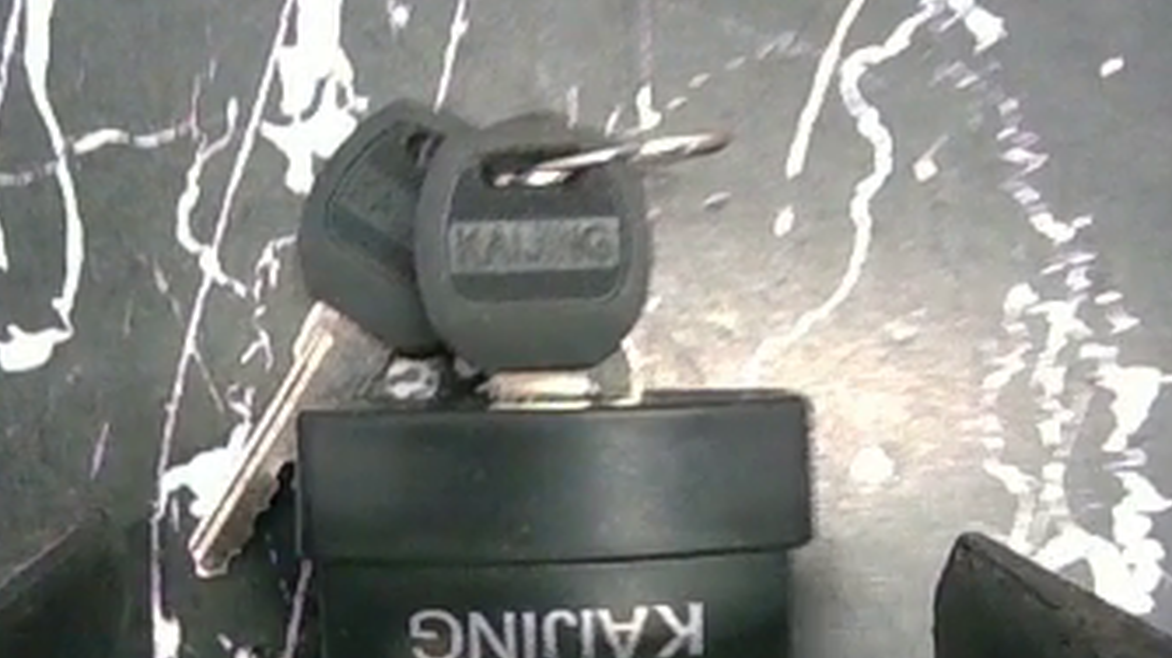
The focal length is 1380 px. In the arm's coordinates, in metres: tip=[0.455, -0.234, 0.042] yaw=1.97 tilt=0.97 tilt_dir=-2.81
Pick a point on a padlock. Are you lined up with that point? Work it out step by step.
Padlock: pixel (551, 589)
Where the gripper would land, going straight down: (520, 565)
Error right in the image ≈ 0.003 m
Error up in the image ≈ -0.003 m
Image right, in the arm's axes = (cos(yaw), sin(yaw)) = (cos(1.97), sin(1.97)) = (-0.389, 0.921)
Image up, in the arm's axes = (-sin(yaw), cos(yaw)) = (-0.921, -0.389)
Move = error right × image right + error up × image up = 0.003 × (-0.389, 0.921) + (-0.003) × (-0.921, -0.389) = (0.002, 0.004) m
Target = tip + move = (0.455, -0.234) + (0.002, 0.004) = (0.457, -0.230) m
Distance to move = √(0.002² + 0.004²) = 0.004 m
Lined up (within 0.02 m)? 0.004 < 0.02, so yes
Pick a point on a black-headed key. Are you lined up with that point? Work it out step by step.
Black-headed key: pixel (530, 267)
Where the gripper would land, going straight down: (520, 565)
Error right in the image ≈ 0.001 m
Error up in the image ≈ 0.032 m
Image right, in the arm's axes = (cos(yaw), sin(yaw)) = (cos(1.97), sin(1.97)) = (-0.389, 0.921)
Image up, in the arm's axes = (-sin(yaw), cos(yaw)) = (-0.921, -0.389)
Move = error right × image right + error up × image up = 0.001 × (-0.389, 0.921) + 0.032 × (-0.921, -0.389) = (-0.030, -0.012) m
Target = tip + move = (0.455, -0.234) + (-0.030, -0.012) = (0.425, -0.246) m
Distance to move = √((-0.030)² + (-0.012)²) = 0.032 m
Lined up (within 0.02 m)? 0.032 ≥ 0.02, so no
